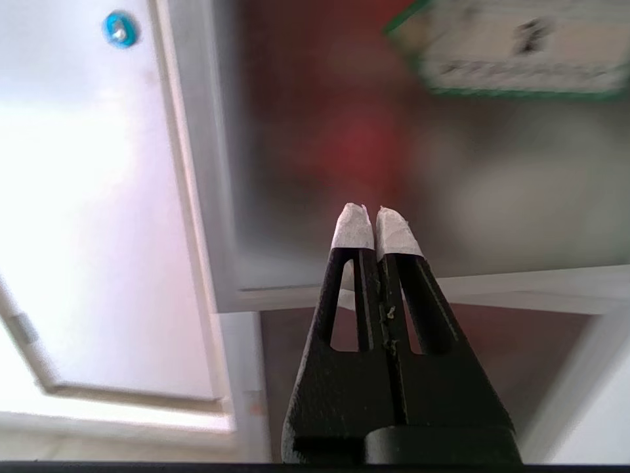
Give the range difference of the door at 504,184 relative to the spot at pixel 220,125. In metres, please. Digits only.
0.072
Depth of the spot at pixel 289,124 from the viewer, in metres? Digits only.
0.398
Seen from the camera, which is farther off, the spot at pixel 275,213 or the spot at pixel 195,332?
spot at pixel 195,332
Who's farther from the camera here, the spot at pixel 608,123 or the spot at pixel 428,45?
spot at pixel 608,123
